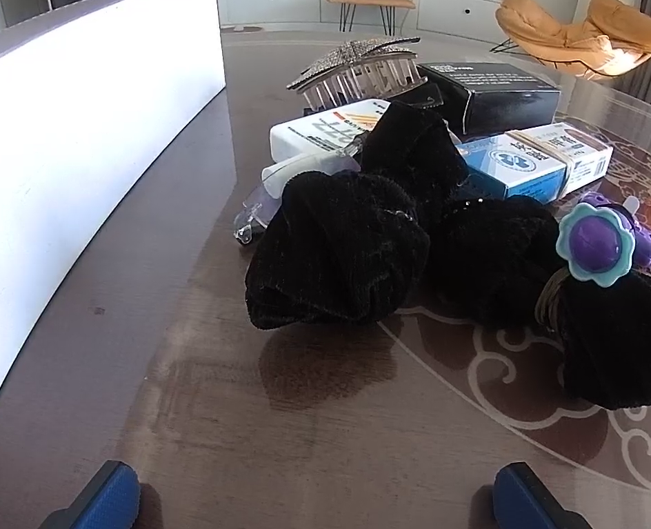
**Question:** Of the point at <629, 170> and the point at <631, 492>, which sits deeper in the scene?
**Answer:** point at <629, 170>

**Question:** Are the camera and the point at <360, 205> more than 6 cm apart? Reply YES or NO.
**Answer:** YES

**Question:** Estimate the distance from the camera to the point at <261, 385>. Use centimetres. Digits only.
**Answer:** 12.8

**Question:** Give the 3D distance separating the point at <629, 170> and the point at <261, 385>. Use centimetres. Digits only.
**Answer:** 31.1

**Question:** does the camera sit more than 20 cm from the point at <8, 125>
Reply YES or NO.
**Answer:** NO

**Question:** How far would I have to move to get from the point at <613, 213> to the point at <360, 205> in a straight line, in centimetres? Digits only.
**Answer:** 7.8

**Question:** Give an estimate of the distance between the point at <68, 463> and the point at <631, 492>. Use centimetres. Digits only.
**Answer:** 18.4

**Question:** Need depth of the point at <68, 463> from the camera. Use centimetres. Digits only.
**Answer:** 10.4

